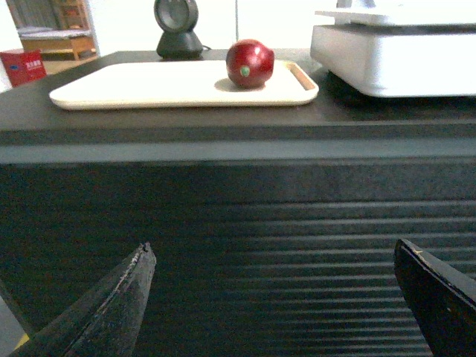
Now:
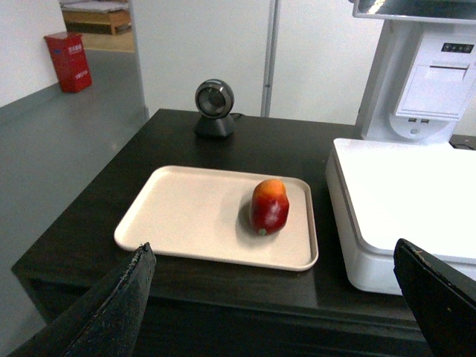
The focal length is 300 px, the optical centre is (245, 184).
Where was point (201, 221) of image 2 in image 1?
[167, 89]
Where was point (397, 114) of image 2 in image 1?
out of view
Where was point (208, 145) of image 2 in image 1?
[174, 61]
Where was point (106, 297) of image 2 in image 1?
on the gripper
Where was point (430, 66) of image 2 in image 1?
out of view
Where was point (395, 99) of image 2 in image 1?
out of view
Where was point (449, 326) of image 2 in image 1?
on the gripper
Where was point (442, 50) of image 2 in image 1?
out of view
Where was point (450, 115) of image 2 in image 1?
out of view
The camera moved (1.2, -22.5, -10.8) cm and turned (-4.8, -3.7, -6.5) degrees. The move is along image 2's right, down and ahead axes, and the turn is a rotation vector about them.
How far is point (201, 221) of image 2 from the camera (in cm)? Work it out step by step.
Same point in image 1: (167, 89)
Lens distortion: small
With the camera's turn undone = (167, 89) rotated by (4.8, 3.7, 6.5) degrees = (198, 55)
Parallax in y = 55 − 221 = -166 px
Pixels from centre = 55 − 184 = -129 px
Depth = (focal length × move down − pixels from centre × move ahead) / parallax = (300 × (-22.5) − (-129) × (-10.8)) / (-166) = (-6750 − 1393.2) / (-166) = -8143.2 / (-166) = 49.1 cm
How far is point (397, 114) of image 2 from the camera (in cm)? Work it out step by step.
Same point in image 1: out of view, so can't triangulate
Estimated depth ≈ 56.9 cm
